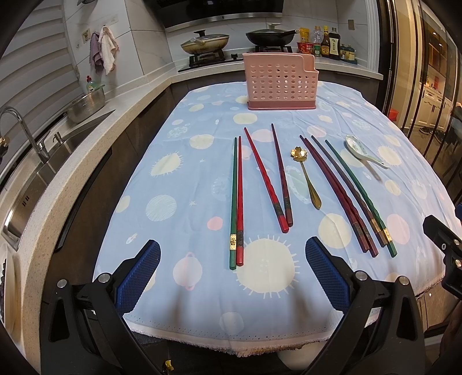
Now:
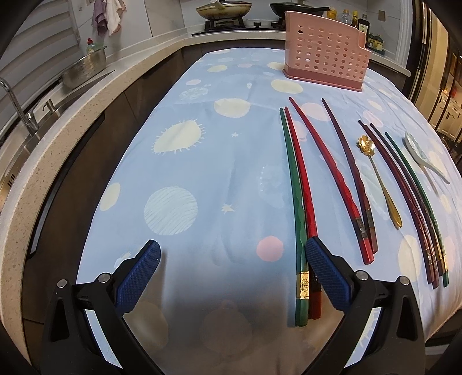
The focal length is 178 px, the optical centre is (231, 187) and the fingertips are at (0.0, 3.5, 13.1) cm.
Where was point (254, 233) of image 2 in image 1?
[206, 215]
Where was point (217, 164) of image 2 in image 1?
[189, 180]
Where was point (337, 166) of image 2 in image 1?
[267, 172]
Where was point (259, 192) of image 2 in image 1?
[212, 193]
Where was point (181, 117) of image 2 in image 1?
[168, 151]
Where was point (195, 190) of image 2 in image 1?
[175, 196]
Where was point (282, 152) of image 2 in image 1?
[230, 168]
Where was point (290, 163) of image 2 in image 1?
[233, 175]
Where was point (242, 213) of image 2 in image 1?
[201, 205]
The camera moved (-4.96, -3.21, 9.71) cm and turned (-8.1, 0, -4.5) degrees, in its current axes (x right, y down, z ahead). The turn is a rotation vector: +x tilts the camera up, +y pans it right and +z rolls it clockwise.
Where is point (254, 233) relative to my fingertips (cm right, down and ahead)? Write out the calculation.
Match in image 1: (206, 215)
Lens distortion: small
Without the rotation = (206, 215) rotated by (8.1, 0, 4.5) degrees = (205, 188)
Shift in x = 205 - 254 = -49 px
Pixels from centre = 205 - 231 = -26 px
Depth = (focal length * move right - pixels from centre * move ahead) / shift = (178 * (-4.96) - (-26) * 9.71) / (-49) = (-882.88 - (-252.46)) / (-49) = -630.42 / (-49) = 12.9 cm
Right of the camera = (x - centre x) * depth / focal length = (254 - 231) * 12.9 / 178 = 1.7 cm
Down from the camera = (y - centre y) * depth / focal length = (233 - 187) * 12.9 / 178 = 3.3 cm
Offset = (right, down, depth) - fingertips = (1.7, 3.3, 12.9) - (0.0, 3.5, 13.1) = (1.7, -0.2, -0.2) cm
Between the fingers? yes
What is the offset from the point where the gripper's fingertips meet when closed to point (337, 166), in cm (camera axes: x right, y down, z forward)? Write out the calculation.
Match in image 1: (267, 172)
Lens distortion: too large to triangulate
Depth ~ 15.7 cm
Right of the camera ~ 10.7 cm
Down from the camera ~ -2.2 cm
Offset = (right, down, depth) - fingertips = (10.7, -2.2, 15.7) - (0.0, 3.5, 13.1) = (10.7, -5.7, 2.6) cm
Between the fingers? no
